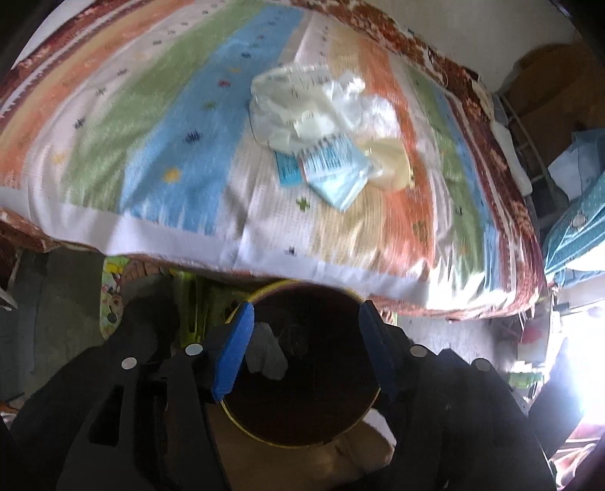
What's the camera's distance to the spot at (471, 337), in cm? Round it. Approx. 119 centimeters.
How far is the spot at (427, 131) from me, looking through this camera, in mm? Approx. 450 millimeters.
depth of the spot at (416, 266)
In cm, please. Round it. Approx. 31 centimeters.
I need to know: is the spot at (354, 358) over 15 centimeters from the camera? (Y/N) Y.
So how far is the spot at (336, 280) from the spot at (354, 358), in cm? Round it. Approx. 17 centimeters.
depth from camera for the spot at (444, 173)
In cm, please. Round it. Approx. 43 centimeters.
